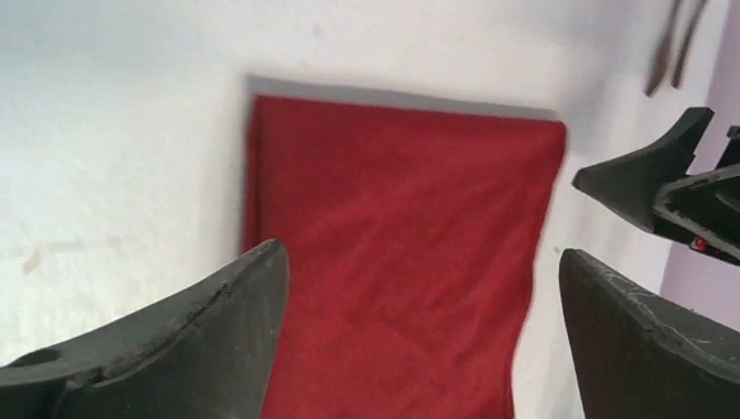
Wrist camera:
Query: Pick the nearer of point (578, 0) and point (180, 213). Reply in plain English.
Result: Measured from the camera, the closer of point (578, 0) and point (180, 213) is point (180, 213).
Query: In this picture, how far from the camera is point (36, 210) (centimeters)? Reply in plain English.
Result: From the viewpoint of this photo, point (36, 210) is 17.4 cm away.
Query: Now determine: point (378, 18) or point (110, 38), which is farther from the camera? Reply in plain English.
Result: Seen from the camera, of point (378, 18) and point (110, 38) the further one is point (378, 18).
Query: depth of point (36, 242)
In centimeters, please. Reply in plain English.
Result: The depth of point (36, 242) is 17.7 cm.
Query: how far is point (110, 38) from point (180, 213) in real life
In centimeters, please. Reply in plain English.
Result: The distance from point (180, 213) to point (110, 38) is 6.3 cm.
